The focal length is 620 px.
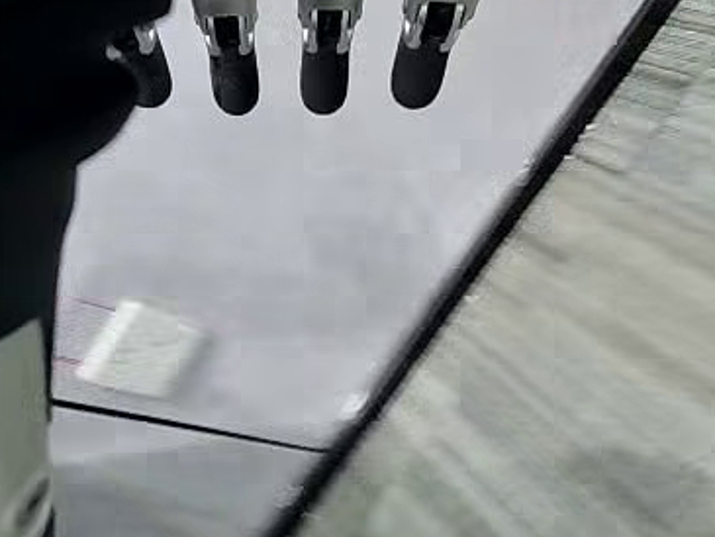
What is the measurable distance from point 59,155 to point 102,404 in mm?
536

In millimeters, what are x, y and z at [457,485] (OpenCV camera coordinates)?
(104, 232, 701)

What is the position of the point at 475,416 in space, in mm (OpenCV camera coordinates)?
(126, 161, 714)

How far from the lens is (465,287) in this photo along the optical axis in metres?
0.77

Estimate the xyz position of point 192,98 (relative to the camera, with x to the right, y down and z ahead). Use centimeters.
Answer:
(-12.1, -12.5, 43.7)

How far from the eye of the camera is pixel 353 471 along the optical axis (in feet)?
2.51

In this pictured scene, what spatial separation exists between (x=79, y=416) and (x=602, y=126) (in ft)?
2.10

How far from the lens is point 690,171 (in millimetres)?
684

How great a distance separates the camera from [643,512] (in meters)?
0.61

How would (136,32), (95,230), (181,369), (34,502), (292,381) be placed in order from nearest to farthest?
(34,502), (136,32), (95,230), (181,369), (292,381)

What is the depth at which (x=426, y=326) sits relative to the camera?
0.77 m

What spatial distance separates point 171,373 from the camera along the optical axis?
22.28 inches

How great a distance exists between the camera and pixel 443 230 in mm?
704

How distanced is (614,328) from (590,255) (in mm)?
82

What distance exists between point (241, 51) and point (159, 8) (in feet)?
0.35

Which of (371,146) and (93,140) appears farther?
(371,146)

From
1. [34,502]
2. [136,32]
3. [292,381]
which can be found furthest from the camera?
[292,381]

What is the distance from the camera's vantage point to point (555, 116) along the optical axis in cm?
72.0

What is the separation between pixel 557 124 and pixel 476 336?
25.7cm

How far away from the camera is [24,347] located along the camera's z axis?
6.8cm

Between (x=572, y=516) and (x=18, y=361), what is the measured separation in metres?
0.66

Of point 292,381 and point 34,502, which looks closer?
point 34,502

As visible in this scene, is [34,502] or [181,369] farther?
[181,369]
